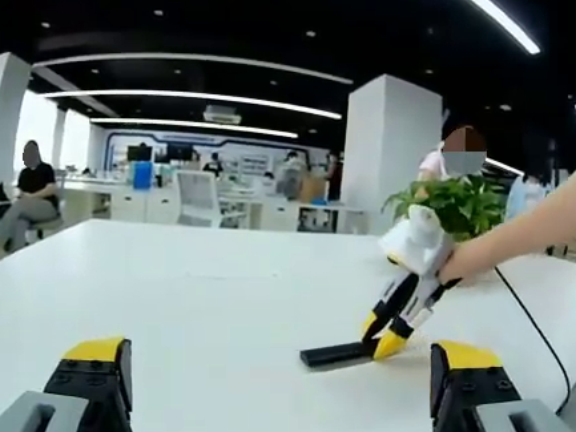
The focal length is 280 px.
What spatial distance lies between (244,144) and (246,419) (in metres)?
5.600

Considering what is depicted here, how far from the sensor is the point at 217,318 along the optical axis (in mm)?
428

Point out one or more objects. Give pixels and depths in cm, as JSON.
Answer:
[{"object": "remote", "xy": [339, 355], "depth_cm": 33.3}]

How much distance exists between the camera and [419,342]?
0.383 m

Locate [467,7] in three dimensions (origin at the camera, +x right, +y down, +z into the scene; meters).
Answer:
(1.478, -1.672, 1.446)

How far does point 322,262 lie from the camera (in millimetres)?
825

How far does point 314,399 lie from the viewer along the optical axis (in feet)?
0.859

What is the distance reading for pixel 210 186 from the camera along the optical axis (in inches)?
80.97

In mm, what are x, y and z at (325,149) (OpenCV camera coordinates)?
(778, -1375, 5698)

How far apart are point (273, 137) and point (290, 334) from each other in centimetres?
550.4

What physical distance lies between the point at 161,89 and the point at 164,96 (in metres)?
0.273

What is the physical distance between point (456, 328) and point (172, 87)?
5.128 metres

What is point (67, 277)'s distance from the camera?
0.443m

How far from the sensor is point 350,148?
3767 millimetres

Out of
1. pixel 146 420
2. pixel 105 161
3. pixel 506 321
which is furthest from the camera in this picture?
pixel 105 161

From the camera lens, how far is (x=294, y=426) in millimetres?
219

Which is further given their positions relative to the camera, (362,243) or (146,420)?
(362,243)

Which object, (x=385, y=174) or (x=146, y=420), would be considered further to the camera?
(x=385, y=174)
